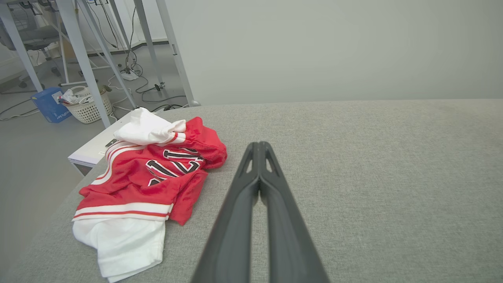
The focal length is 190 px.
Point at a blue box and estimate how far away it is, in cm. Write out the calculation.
Location: (53, 109)
Endpoints: (44, 90), (59, 122)
Size in the image = √((59 - 44)² + (122 - 90)²) = 35 px
True size ≈ 21.9 cm
Distance from the camera = focal length × true size / size in the image = 190 × 21.9 / 35 = 118.9 cm
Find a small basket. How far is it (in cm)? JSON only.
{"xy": [84, 111], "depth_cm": 115.0}
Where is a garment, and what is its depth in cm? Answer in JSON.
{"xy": [144, 193], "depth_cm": 24.5}
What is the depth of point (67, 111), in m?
1.301
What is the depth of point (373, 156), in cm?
28.4
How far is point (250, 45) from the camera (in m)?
0.599
